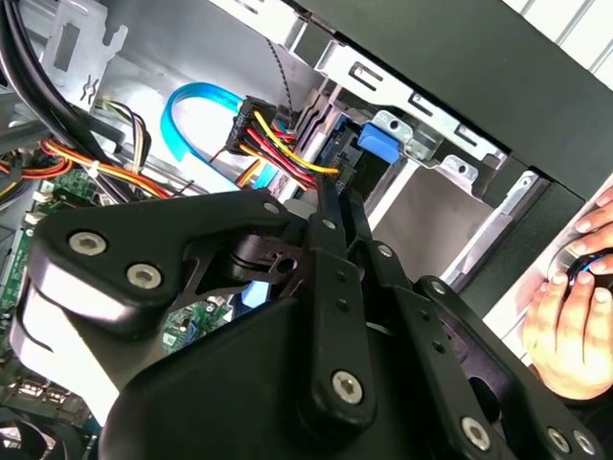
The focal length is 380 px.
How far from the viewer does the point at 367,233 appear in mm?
134

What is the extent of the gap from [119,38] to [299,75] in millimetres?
123

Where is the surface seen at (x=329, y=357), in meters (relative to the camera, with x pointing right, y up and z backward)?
(0.004, -0.024, -0.069)

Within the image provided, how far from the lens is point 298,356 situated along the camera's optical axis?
74mm

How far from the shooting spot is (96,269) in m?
0.067

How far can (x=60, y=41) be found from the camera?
0.214 meters

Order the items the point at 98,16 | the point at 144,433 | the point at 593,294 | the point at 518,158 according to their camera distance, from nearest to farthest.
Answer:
the point at 144,433 → the point at 518,158 → the point at 98,16 → the point at 593,294

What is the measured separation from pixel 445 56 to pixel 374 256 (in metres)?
0.071

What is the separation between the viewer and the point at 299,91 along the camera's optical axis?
0.288 m

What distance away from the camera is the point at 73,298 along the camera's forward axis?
0.067 m

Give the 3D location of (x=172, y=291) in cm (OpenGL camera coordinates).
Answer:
(-2.5, -1.2, -7.1)

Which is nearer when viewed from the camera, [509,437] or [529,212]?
[509,437]

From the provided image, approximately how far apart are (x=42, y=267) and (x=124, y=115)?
0.213 m

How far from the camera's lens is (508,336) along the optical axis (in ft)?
1.333

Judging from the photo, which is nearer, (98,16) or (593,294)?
(98,16)

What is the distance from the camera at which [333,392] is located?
0.207 feet

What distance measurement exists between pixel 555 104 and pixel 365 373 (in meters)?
0.123

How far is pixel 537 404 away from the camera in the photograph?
0.083 meters

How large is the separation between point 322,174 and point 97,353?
0.113 meters

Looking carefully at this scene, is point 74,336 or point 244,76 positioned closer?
point 74,336

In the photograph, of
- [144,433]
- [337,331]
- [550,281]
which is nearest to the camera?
[144,433]

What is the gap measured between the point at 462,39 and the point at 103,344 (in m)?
0.133

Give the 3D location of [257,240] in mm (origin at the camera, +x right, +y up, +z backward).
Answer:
(-14, -3, -107)
